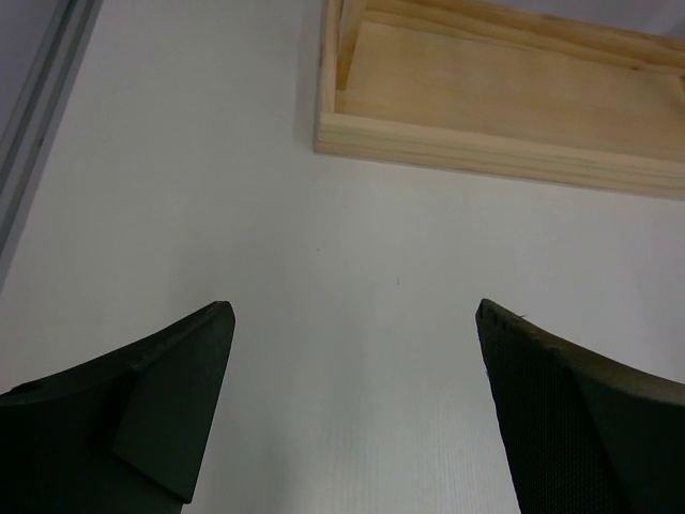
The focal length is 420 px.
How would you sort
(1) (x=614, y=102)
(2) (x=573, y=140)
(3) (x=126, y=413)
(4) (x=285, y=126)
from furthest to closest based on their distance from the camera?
(1) (x=614, y=102)
(2) (x=573, y=140)
(4) (x=285, y=126)
(3) (x=126, y=413)

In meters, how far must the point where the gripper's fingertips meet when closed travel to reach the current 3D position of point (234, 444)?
0.247

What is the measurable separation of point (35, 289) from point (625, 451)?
1.396 ft

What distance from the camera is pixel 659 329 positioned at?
0.451 meters

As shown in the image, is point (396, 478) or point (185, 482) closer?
point (185, 482)

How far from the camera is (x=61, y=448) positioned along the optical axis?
65mm

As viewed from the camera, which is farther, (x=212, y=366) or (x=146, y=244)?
(x=146, y=244)

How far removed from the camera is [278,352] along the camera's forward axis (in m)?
0.371

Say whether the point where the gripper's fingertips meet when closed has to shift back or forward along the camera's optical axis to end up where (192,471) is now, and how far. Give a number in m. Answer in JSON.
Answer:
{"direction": "back", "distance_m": 0.035}

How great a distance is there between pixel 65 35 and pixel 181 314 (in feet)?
1.209

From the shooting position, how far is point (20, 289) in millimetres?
353

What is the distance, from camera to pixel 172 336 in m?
0.108

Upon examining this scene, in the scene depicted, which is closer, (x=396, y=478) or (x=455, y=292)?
(x=396, y=478)

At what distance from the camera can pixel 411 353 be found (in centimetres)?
39.2

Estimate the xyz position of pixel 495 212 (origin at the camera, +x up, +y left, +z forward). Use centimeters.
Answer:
(5.1, -16.6, 47.1)

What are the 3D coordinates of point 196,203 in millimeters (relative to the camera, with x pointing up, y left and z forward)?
(53, 150, 411)

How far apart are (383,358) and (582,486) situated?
0.310 meters

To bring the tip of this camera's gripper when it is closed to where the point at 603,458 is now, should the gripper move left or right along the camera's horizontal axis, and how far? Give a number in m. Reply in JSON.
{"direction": "right", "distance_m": 0.044}

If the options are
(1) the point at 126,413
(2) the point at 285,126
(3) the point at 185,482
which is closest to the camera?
(1) the point at 126,413

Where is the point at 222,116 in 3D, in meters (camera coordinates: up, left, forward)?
(0.155, 0.138, 0.457)

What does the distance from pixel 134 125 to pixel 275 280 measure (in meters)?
0.225

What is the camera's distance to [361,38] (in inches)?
21.09

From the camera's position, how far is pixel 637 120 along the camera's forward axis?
572mm

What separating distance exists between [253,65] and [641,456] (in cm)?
52.4

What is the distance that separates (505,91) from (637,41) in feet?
0.692

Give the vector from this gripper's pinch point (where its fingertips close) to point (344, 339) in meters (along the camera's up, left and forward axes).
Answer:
(-0.057, 0.005, 0.236)

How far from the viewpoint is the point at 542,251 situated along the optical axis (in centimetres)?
46.3
